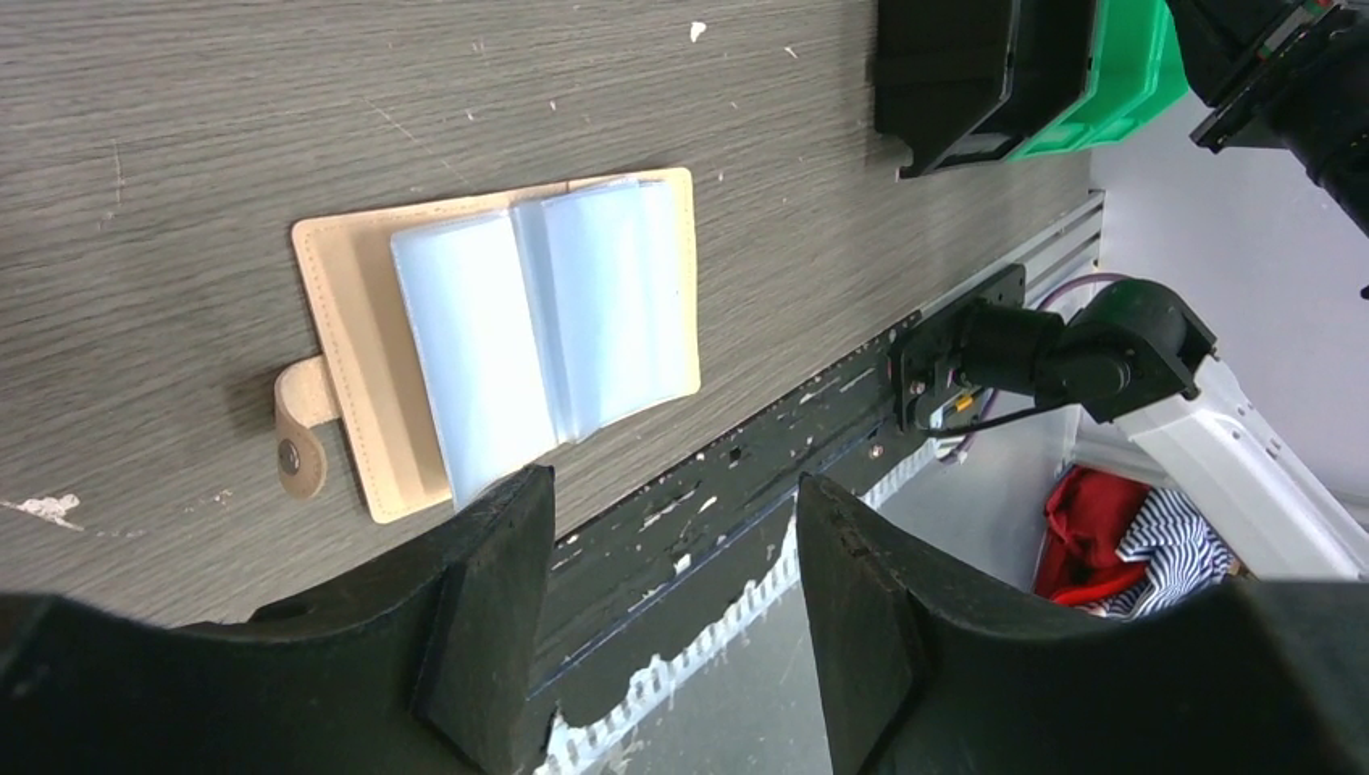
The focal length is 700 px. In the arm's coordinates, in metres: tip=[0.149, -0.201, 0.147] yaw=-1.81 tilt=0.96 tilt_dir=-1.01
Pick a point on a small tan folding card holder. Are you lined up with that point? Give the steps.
Small tan folding card holder: pixel (359, 383)
Spot straight below the gripper: (425, 384)
Error right in the image ≈ -0.017 m
Error up in the image ≈ 0.001 m
Image right, in the arm's axes = (cos(yaw), sin(yaw)) = (cos(-1.81), sin(-1.81)) = (-0.237, -0.972)
Image up, in the arm's axes = (-sin(yaw), cos(yaw)) = (0.972, -0.237)
Move = error right · image right + error up · image up = -0.017 · (-0.237, -0.972) + 0.001 · (0.972, -0.237) = (0.005, 0.016) m
New position = tip + move = (0.149, -0.201) + (0.005, 0.016) = (0.154, -0.185) m
Length of the move = √(0.005² + 0.016²) = 0.017 m
Lined up (within 0.02 m)? 0.017 < 0.02, so yes
